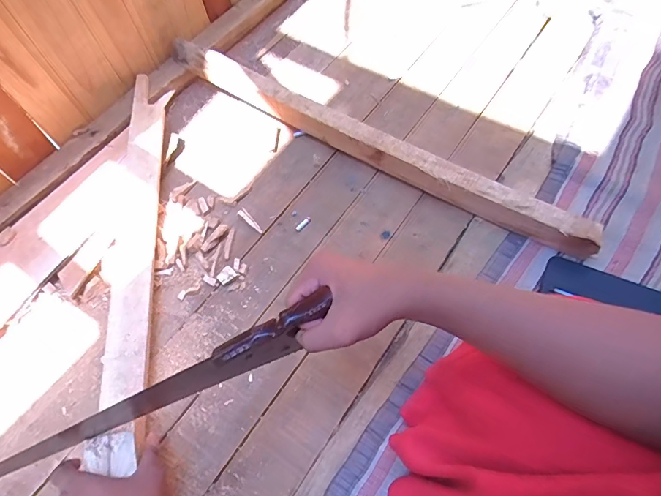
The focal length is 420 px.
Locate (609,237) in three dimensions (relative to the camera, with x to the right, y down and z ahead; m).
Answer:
(0.399, -0.015, 0.595)

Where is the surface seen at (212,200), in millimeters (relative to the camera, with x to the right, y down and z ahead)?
(-200, -80, 705)

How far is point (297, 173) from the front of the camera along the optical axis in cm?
72.0

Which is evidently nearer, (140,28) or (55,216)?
(55,216)

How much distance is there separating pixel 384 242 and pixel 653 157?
453 mm

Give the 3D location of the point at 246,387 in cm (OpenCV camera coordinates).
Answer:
(-11.3, 18.7, 56.1)

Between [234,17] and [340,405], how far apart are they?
817 millimetres

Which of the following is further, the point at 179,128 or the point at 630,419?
the point at 179,128

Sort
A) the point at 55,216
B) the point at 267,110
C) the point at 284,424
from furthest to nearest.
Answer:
the point at 267,110 → the point at 55,216 → the point at 284,424

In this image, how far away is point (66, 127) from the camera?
29.41 inches

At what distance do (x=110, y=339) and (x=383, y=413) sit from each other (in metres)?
0.377

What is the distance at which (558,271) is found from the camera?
22.78 inches

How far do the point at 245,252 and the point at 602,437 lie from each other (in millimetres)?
497

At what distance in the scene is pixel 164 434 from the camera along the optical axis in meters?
0.543

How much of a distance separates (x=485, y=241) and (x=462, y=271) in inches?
2.58

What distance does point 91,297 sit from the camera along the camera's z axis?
63.4 cm

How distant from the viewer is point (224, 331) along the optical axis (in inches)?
23.80

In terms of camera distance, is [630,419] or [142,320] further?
[142,320]

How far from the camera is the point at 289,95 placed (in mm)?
705

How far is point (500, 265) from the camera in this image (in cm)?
60.0

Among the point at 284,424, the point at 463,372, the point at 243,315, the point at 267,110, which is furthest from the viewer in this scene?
the point at 267,110

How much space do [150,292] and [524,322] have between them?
49.3cm

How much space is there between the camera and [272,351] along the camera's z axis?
0.419m
